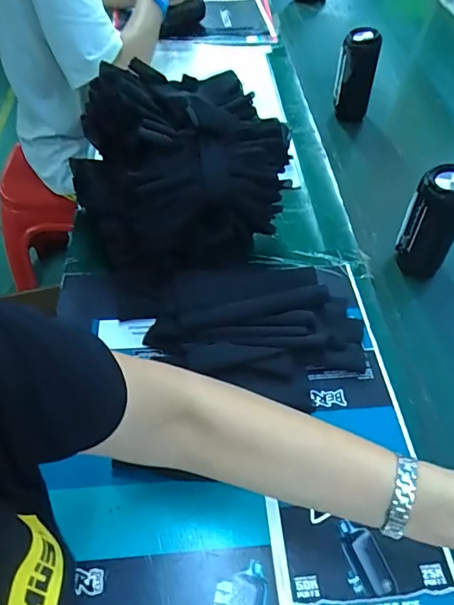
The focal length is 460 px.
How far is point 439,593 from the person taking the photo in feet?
1.270

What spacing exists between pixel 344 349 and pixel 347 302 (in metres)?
0.069

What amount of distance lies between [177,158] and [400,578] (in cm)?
42.9

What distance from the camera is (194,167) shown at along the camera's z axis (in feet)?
1.550

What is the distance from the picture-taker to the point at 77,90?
2.584 ft

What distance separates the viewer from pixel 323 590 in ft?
1.271

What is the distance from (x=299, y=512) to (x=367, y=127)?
0.679 metres

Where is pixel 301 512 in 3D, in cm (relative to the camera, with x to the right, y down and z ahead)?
(6.9, 19.3, 42.5)

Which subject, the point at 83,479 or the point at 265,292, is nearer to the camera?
the point at 83,479

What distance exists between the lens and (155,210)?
19.46 inches

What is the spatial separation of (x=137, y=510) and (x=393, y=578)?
0.230 meters

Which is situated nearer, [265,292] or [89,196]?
[265,292]

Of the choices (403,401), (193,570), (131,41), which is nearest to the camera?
(193,570)

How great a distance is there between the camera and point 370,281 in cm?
60.1

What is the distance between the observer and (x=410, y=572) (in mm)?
396

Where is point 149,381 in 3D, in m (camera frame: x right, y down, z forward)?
(-0.057, 0.059, 0.342)

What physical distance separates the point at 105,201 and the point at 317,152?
36.9 cm

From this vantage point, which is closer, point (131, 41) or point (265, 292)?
point (265, 292)

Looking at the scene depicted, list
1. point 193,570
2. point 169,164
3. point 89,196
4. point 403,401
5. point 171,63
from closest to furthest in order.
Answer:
point 193,570 → point 169,164 → point 403,401 → point 89,196 → point 171,63

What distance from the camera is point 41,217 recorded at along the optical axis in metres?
1.066

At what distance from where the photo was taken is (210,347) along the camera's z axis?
0.497m

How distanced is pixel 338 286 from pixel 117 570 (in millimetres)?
382

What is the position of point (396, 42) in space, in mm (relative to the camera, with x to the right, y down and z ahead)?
(435, -667, 1186)
